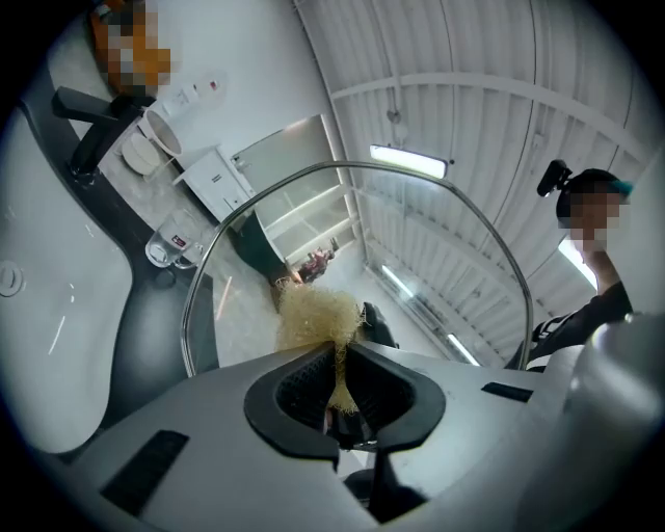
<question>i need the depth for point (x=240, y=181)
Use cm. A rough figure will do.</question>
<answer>185 centimeters</answer>
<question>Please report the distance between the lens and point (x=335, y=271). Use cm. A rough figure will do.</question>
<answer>515 centimeters</answer>
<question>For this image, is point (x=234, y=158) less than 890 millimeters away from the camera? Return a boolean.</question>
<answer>false</answer>
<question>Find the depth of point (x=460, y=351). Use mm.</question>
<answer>2766 millimeters</answer>
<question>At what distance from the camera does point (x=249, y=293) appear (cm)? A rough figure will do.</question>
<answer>207 centimeters</answer>
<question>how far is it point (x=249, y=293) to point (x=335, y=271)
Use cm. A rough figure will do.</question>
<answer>330 centimeters</answer>
